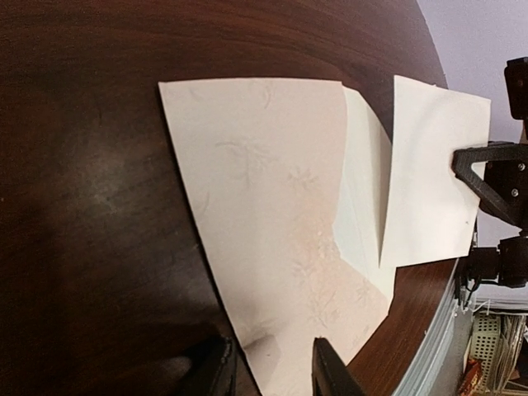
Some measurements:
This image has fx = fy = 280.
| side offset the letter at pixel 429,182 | 4.3 inches to the right. |
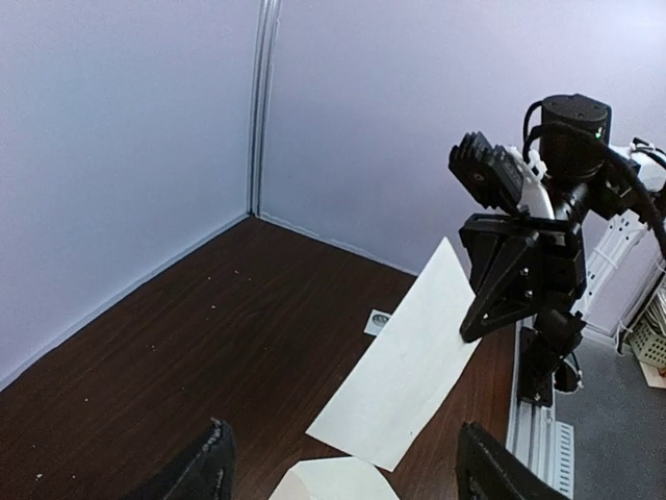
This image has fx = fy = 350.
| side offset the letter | 1.5 inches to the right. |
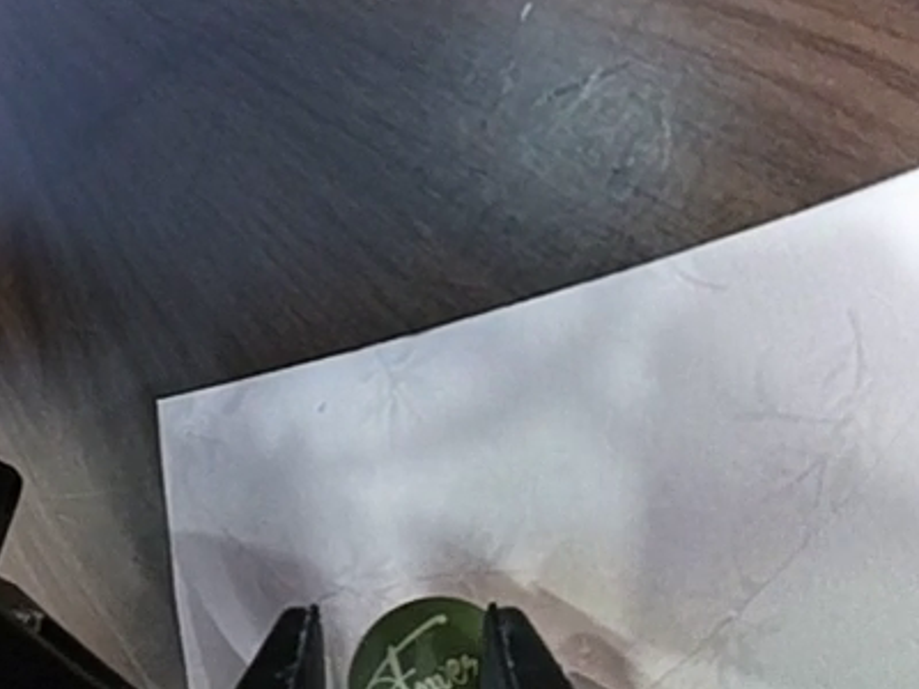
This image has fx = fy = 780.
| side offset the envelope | 1.4 inches to the right. |
